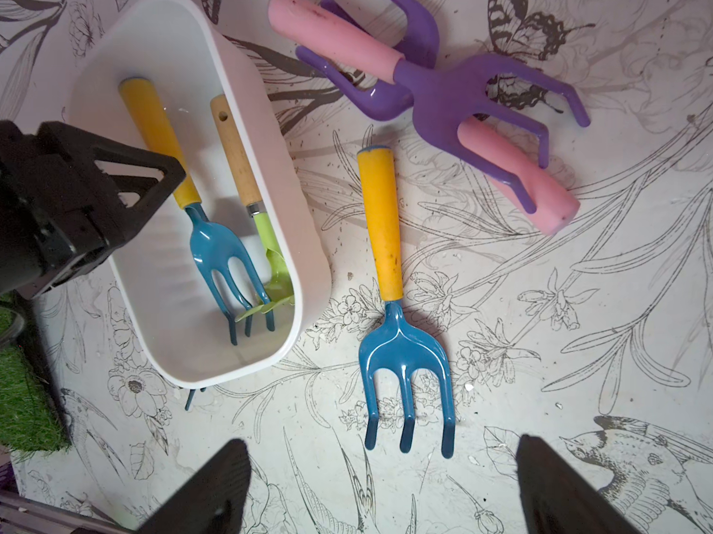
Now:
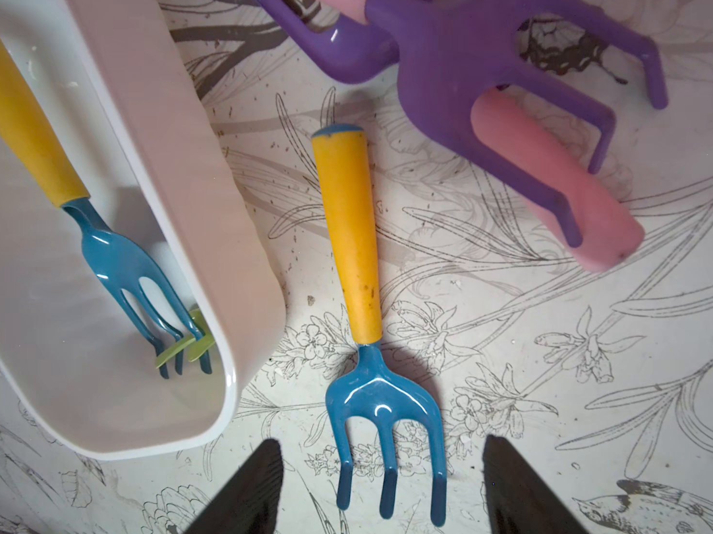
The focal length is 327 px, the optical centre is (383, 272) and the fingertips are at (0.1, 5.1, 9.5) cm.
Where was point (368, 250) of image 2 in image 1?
[393, 229]
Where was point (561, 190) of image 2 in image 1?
[514, 173]
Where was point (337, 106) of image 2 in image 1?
[373, 136]
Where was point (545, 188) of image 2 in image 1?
[504, 172]
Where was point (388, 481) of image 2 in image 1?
[407, 429]
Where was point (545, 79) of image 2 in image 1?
[507, 110]
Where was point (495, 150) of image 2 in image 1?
[474, 151]
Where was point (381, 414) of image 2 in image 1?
[402, 366]
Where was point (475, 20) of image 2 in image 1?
[460, 78]
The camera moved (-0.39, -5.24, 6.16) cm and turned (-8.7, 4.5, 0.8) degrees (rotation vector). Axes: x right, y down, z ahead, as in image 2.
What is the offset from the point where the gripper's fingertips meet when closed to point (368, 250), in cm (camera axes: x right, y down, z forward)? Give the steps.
Same point in image 1: (393, 229)
Lens distortion: small
Without the rotation = (393, 229) rotated by (8.7, -4.5, -0.8) degrees = (366, 177)
Parallax in y = 177 - 250 = -73 px
Pixels from centre = 177 - 272 = -95 px
Depth = (focal length · move down - pixels from centre · move ahead) / parallax = (327 · (-5.24) - (-95) · 6.16) / (-73) = (-1713.48 - (-585.2)) / (-73) = -1128.28 / (-73) = 15.5 cm
Right of the camera = (x - centre x) · depth / focal length = (368 - 383) · 15.5 / 327 = -0.7 cm
Down from the camera = (y - centre y) · depth / focal length = (250 - 272) · 15.5 / 327 = -1.0 cm
From the fingertips = (right, down, depth) - fingertips = (-0.7, -1.0, 15.5) - (0.1, 5.1, 9.5) = (-0.8, -6.1, 6.0) cm
Is that point where the fingertips would close? no
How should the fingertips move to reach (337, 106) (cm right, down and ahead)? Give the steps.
Same point in image 1: (373, 136)
Lens distortion: small, but non-square pixels can throw off triangulation
Depth ≈ 16.2 cm
Right of the camera ≈ -2.3 cm
Down from the camera ≈ -7.7 cm
From the fingertips = (right, down, depth) - fingertips = (-2.3, -7.7, 16.2) - (0.1, 5.1, 9.5) = (-2.4, -12.8, 6.7) cm
Is that point where the fingertips would close? no
